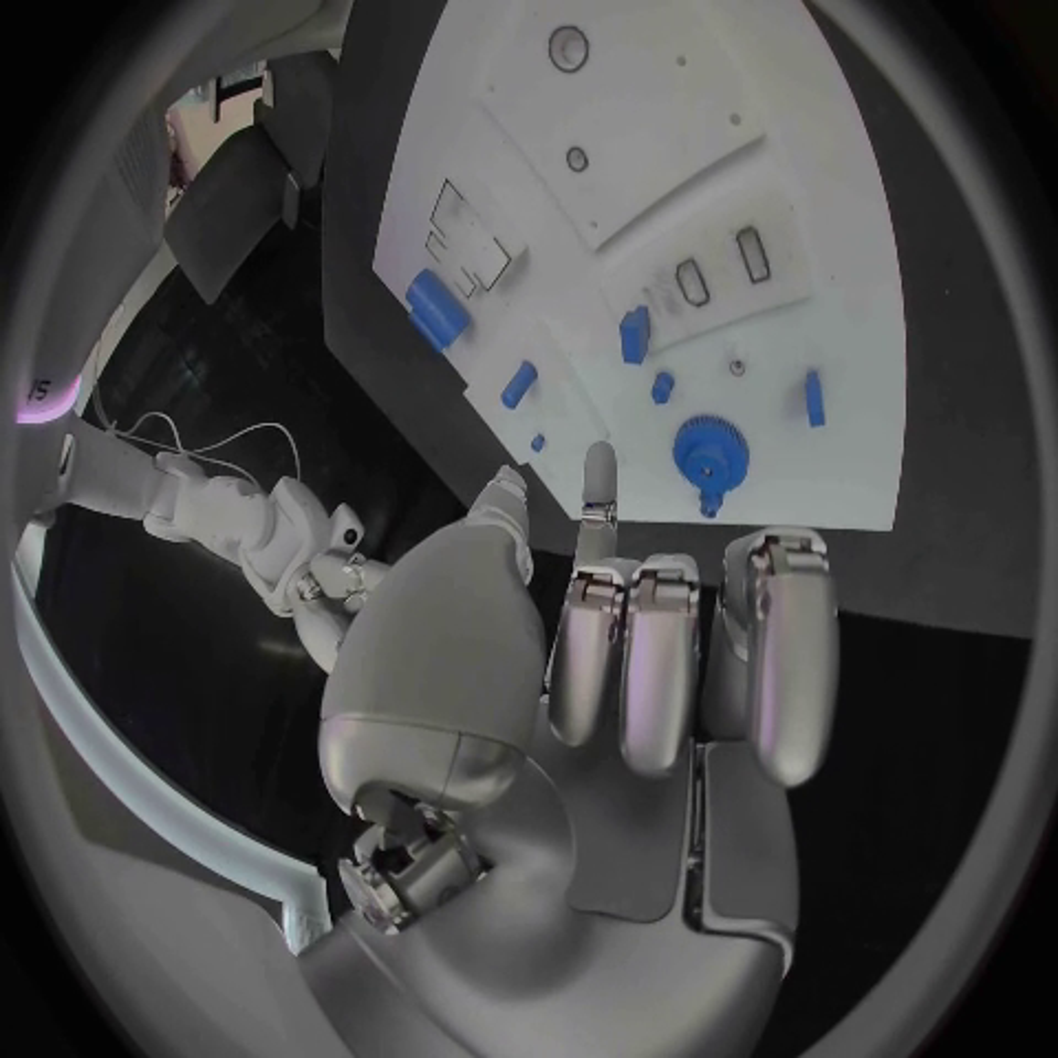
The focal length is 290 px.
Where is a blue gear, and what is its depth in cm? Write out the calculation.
Pixel: (706, 457)
Endpoints: (692, 417), (731, 491)
Size in the image = sqrt((731 - 692)**2 + (491 - 417)**2) = 84 px
Physical size ~ 5.6 cm
Depth = focal length * physical size / size in the image = 290 * 5.6 / 84 = 19.3 cm
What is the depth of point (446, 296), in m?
0.225
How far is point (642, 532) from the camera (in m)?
0.345
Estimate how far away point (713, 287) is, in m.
0.121
